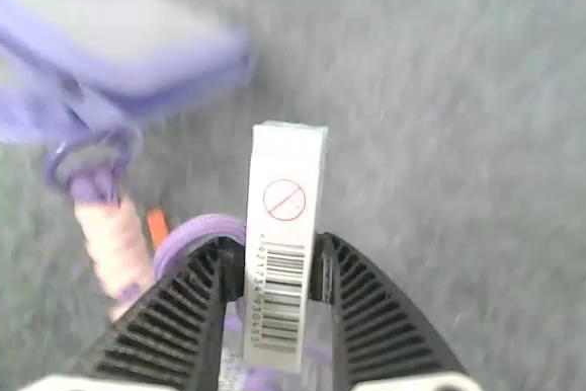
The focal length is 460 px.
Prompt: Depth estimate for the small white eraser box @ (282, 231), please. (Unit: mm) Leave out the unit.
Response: 113

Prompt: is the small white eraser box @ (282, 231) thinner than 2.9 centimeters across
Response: yes

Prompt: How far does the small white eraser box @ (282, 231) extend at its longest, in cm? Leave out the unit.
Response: 7

